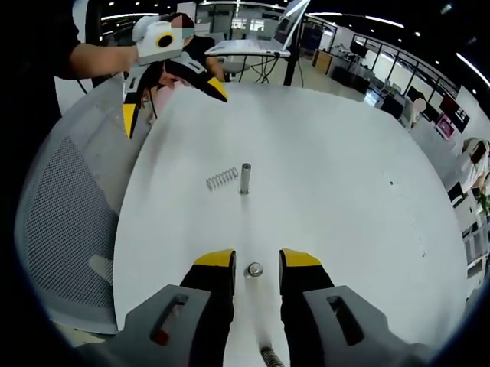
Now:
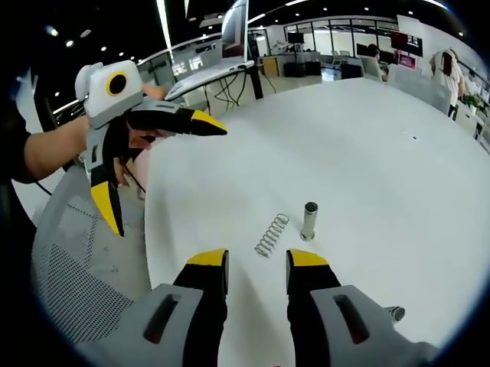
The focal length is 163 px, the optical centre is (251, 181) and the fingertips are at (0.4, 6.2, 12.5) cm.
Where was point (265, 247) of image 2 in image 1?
[213, 183]
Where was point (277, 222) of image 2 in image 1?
[230, 173]
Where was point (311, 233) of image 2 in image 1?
[246, 190]
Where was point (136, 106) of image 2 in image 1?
[174, 58]
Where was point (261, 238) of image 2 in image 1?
[213, 176]
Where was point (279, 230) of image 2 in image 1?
[228, 178]
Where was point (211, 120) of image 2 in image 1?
[222, 89]
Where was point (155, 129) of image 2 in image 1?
[181, 78]
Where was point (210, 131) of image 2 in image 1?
[217, 96]
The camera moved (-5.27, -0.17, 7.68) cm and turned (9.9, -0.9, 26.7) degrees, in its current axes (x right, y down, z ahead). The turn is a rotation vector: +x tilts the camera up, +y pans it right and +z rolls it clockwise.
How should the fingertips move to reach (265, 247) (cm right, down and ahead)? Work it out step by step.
Match in image 1: (213, 183)
Lens distortion: small
Without the rotation = (213, 183) rotated by (-9.9, 0.9, -26.7) degrees = (226, 227)
Disparity in x = 226 − 265 = -39 px
Pixels from centre = 226 − 251 = -25 px
Depth = (focal length × move right − pixels from centre × move ahead) / disparity = (163 × (-5.27) − (-25) × 7.68) / (-39) = (-859.01 − (-192)) / (-39) = -667.01 / (-39) = 17.1 cm
Right of the camera ≈ 1.5 cm
Down from the camera ≈ 7.5 cm
From the fingertips = (right, down, depth) − fingertips = (1.5, 7.5, 17.1) − (0.4, 6.2, 12.5) = (1.1, 1.3, 4.6) cm
Between the fingers? no
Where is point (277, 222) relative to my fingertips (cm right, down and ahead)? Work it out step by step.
Match in image 1: (230, 173)
Lens distortion: small
Without the rotation = (230, 173) rotated by (-9.9, 0.9, -26.7) degrees = (237, 210)
Disparity in x = 237 − 277 = -40 px
Pixels from centre = 237 − 251 = -14 px
Depth = (focal length × move right − pixels from centre × move ahead) / disparity = (163 × (-5.27) − (-14) × 7.68) / (-40) = (-859.01 − (-107.52)) / (-40) = -751.49 / (-40) = 18.8 cm
Right of the camera ≈ 3.1 cm
Down from the camera ≈ 5.0 cm
From the fingertips = (right, down, depth) − fingertips = (3.1, 5.0, 18.8) − (0.4, 6.2, 12.5) = (2.7, -1.2, 6.3) cm
Between the fingers? no
